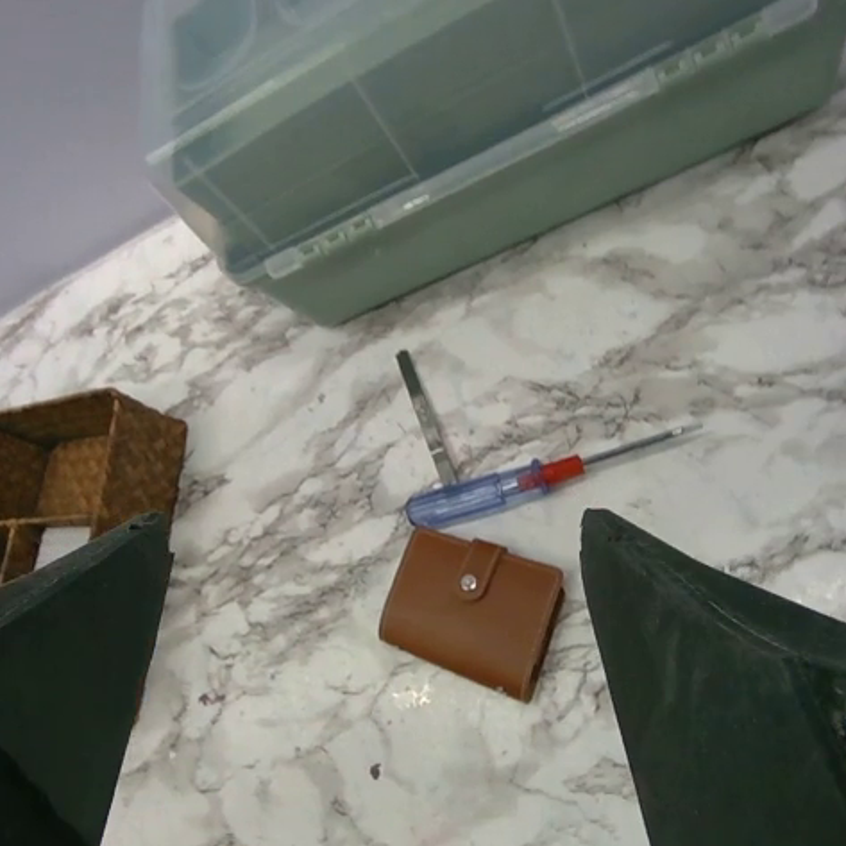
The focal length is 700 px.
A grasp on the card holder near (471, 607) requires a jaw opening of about 4.1 in.
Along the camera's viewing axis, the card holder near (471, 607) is 16.9 in out.
